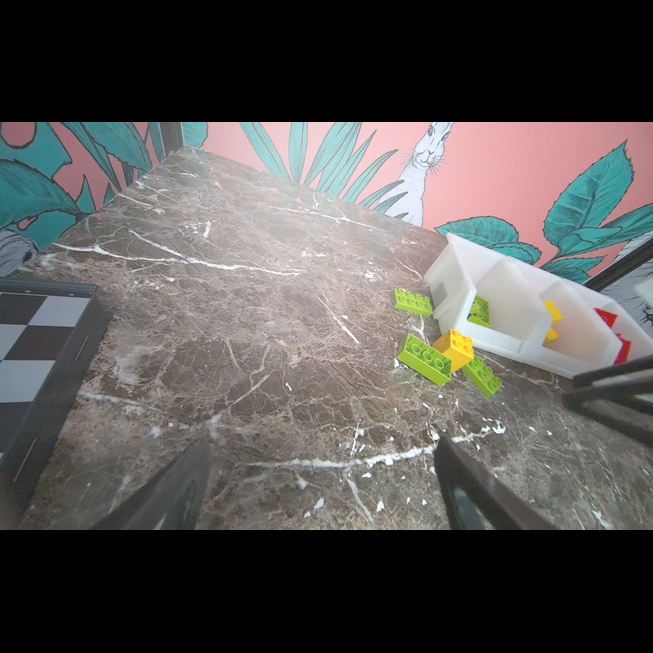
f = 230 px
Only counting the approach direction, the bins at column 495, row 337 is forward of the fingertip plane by 8 inches.
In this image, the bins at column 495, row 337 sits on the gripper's right.
